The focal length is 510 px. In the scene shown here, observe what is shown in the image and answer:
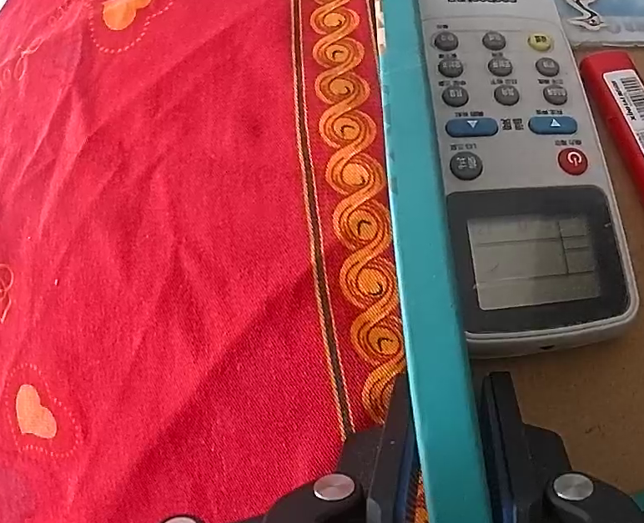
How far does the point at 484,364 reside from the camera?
0.141 metres

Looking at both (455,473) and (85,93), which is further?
(85,93)

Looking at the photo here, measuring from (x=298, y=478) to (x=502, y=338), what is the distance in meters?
0.073

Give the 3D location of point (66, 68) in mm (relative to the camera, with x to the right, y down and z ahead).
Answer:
(-121, -84, 201)

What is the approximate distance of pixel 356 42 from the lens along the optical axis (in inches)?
7.29

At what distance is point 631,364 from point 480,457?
0.279 ft

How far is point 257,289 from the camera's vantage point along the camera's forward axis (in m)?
0.160

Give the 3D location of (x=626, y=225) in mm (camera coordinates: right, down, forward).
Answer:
(99, -12, 146)

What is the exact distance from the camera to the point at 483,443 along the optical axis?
9.4 centimetres

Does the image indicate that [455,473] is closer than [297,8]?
Yes

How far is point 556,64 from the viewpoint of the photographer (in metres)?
0.151

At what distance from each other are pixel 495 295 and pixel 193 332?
0.306 feet

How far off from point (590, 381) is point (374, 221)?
0.278 feet

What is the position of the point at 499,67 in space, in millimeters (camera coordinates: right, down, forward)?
(56, -65, 152)

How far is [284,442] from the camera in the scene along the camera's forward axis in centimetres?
14.6

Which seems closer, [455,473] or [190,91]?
[455,473]

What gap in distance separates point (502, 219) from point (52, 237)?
16.0 centimetres

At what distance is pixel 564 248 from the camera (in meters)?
0.135

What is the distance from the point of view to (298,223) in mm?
165

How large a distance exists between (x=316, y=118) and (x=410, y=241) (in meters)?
0.091

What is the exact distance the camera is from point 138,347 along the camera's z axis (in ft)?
0.521
